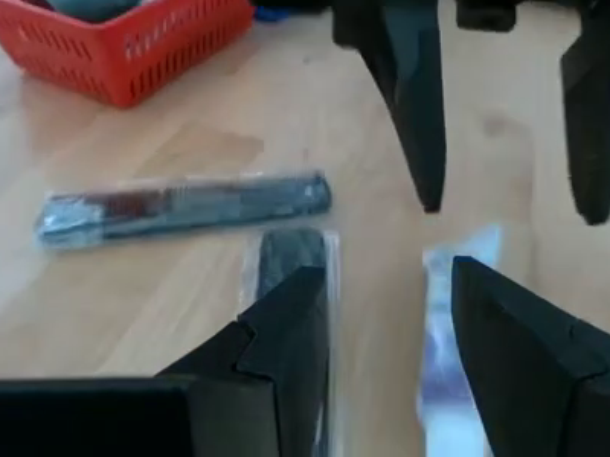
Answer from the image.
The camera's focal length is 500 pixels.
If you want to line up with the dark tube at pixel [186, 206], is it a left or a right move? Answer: left
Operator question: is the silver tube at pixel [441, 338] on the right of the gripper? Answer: yes
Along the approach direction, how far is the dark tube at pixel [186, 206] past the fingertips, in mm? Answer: 110
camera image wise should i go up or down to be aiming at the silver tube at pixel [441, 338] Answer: down
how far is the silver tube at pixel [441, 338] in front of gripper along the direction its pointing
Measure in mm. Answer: 56
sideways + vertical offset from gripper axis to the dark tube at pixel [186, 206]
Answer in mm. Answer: left 80, then down 28
